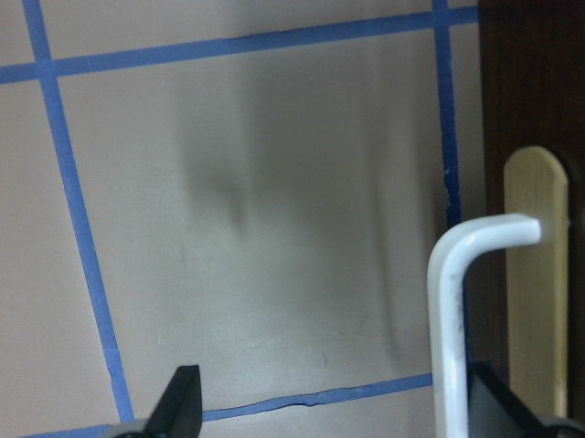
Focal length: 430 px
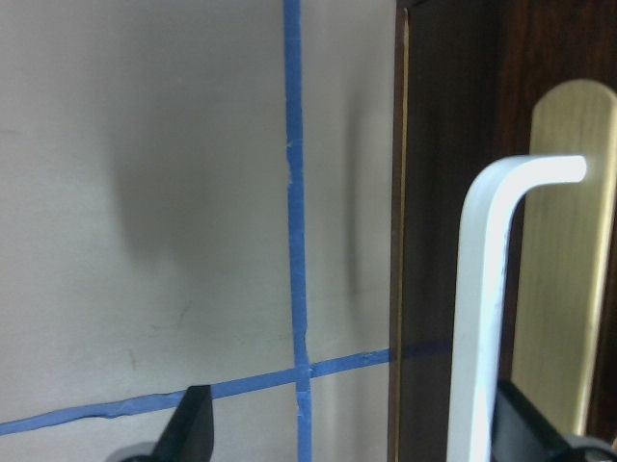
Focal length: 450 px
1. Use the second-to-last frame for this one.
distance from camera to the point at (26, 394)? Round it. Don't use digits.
Thirty-one centimetres
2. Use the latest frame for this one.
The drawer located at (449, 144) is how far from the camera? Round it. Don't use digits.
Twenty-three centimetres
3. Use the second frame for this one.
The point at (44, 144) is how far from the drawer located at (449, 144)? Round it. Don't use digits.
Twenty-one centimetres
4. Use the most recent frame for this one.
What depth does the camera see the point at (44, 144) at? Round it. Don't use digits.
Twenty-three centimetres
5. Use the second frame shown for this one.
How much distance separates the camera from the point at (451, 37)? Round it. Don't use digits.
Twenty-two centimetres
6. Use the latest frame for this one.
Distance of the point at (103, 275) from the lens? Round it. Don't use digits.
Twenty-six centimetres
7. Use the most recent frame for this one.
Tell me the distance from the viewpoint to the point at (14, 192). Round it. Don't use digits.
Twenty-three centimetres
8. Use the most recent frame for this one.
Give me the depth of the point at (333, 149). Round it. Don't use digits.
Twenty-eight centimetres
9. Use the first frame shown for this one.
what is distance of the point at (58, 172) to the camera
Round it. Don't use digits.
Twenty-seven centimetres
